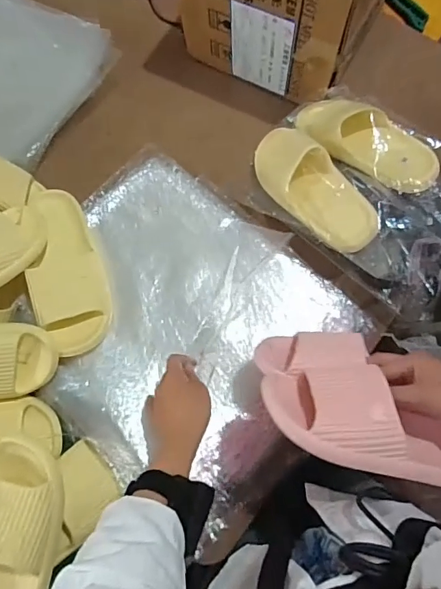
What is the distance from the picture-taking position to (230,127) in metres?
0.78

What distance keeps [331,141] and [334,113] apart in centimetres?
4.9

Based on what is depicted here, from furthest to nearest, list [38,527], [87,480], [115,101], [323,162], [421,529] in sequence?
[115,101] → [323,162] → [87,480] → [38,527] → [421,529]

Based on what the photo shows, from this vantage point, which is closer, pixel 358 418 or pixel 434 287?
pixel 358 418

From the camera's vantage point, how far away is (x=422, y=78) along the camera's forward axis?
77.5 cm

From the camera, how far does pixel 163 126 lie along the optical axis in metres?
0.78

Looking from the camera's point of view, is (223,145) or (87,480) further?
(223,145)

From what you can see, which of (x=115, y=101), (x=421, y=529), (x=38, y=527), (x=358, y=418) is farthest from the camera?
(x=115, y=101)

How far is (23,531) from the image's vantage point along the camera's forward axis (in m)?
0.52

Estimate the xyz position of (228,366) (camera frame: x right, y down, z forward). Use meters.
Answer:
(0.012, 0.102, 0.642)

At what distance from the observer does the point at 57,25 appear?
0.77m

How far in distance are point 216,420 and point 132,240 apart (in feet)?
0.98

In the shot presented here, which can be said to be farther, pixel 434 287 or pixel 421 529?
pixel 434 287

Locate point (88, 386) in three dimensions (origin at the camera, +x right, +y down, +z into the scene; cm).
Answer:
(-18.5, 12.7, 63.2)

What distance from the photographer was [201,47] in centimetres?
76.2

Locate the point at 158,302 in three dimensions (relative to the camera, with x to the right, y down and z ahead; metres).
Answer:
(-0.094, 0.011, 0.675)

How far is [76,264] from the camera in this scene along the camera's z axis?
2.185ft

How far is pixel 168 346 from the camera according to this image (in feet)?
2.15

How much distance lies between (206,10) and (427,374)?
0.62m

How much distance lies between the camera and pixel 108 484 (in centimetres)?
58.5

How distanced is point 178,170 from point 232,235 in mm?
157

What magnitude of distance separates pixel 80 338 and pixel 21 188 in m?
0.26

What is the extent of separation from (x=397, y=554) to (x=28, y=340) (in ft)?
1.62
